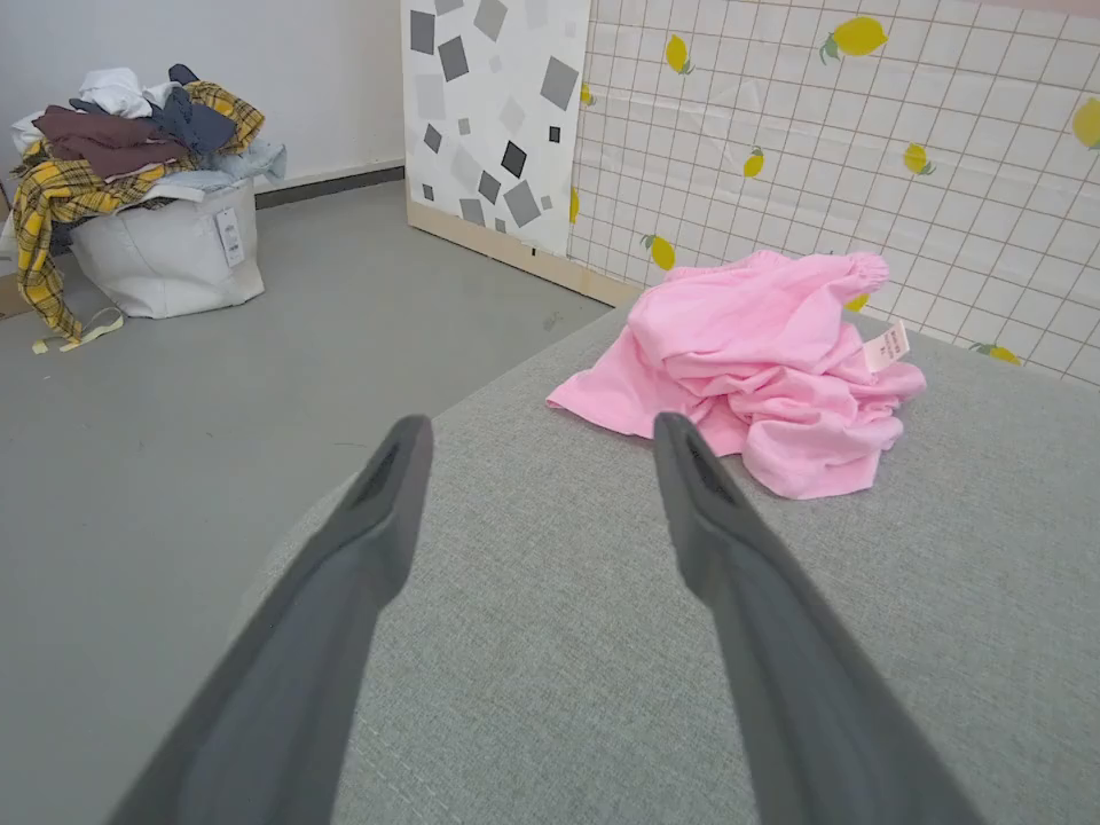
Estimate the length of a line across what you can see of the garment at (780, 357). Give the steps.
Actual size ≈ 17.0 cm
Edges: (638, 302), (900, 403)
Apparent size = sqrt((900 - 638)^2 + (403 - 302)^2) = 281 px
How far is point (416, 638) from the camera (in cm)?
24.0
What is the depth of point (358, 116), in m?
1.771
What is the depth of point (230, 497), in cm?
77.3
